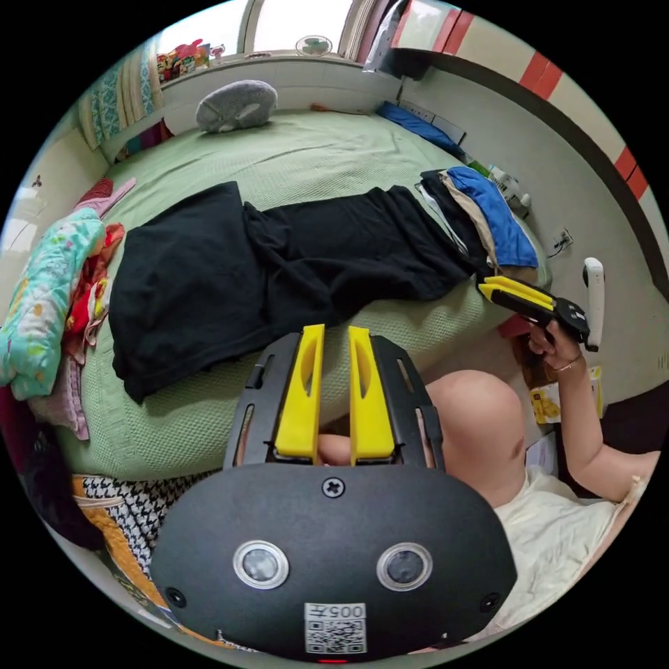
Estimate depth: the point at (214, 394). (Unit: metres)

0.224 metres

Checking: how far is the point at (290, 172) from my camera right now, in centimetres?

36.9 centimetres

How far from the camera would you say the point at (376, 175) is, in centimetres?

41.8 centimetres

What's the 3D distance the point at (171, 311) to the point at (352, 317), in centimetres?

25.5 centimetres

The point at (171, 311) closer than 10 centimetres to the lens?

no

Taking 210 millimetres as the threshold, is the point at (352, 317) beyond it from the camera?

yes

